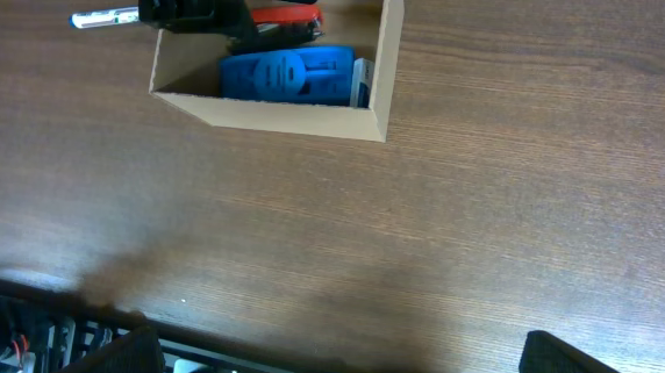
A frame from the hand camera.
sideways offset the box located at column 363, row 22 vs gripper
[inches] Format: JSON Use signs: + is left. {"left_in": -0.7}
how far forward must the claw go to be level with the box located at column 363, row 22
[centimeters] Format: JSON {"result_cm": 35.8}
